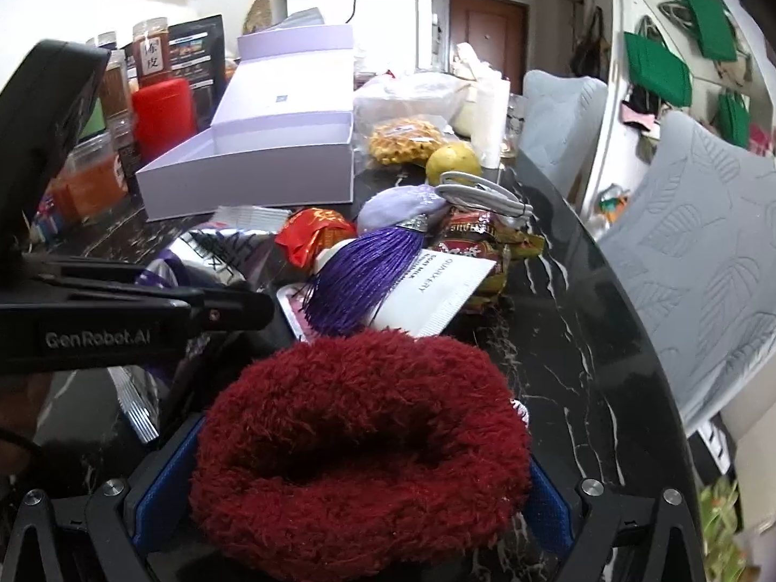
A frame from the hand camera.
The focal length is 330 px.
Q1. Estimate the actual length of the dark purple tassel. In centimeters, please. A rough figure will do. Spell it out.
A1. seven centimetres

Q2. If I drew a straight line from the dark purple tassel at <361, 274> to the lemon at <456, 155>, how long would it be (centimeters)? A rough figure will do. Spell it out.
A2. twenty centimetres

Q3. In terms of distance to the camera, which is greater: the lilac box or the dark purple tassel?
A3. the lilac box

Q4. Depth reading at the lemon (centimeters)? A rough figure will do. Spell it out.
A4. twenty-seven centimetres

